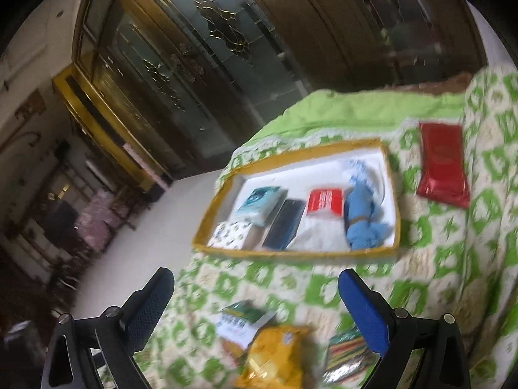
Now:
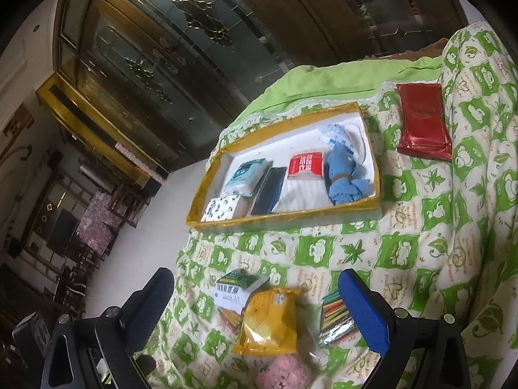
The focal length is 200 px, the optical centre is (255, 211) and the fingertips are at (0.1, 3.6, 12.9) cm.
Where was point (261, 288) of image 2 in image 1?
[269, 324]
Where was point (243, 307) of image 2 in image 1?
[249, 342]
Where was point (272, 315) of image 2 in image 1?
[278, 354]
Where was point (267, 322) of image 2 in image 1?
[274, 360]
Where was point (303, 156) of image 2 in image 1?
[323, 191]
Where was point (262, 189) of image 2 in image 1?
[277, 221]
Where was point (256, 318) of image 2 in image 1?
[262, 355]
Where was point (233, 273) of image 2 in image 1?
[239, 305]
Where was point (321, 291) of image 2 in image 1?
[329, 332]
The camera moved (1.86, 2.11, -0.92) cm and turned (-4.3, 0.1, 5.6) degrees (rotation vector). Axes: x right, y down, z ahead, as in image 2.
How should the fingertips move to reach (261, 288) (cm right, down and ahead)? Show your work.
Match in image 1: (269, 324)
Lens distortion: too large to triangulate
Estimated depth ≈ 21.6 cm
Right of the camera ≈ 0.7 cm
Down from the camera ≈ 8.8 cm
From the fingertips = (right, down, depth) - fingertips = (0.7, 8.8, 21.6) - (0.1, 3.6, 12.9) = (0.6, 5.2, 8.7) cm
Is that point where the fingertips would close? no
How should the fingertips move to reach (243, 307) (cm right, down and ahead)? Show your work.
Match in image 1: (249, 342)
Lens distortion: too large to triangulate
Estimated depth ≈ 18.8 cm
Right of the camera ≈ -1.3 cm
Down from the camera ≈ 9.9 cm
From the fingertips = (right, down, depth) - fingertips = (-1.3, 9.9, 18.8) - (0.1, 3.6, 12.9) = (-1.4, 6.3, 5.9) cm
Is that point where the fingertips would close? no
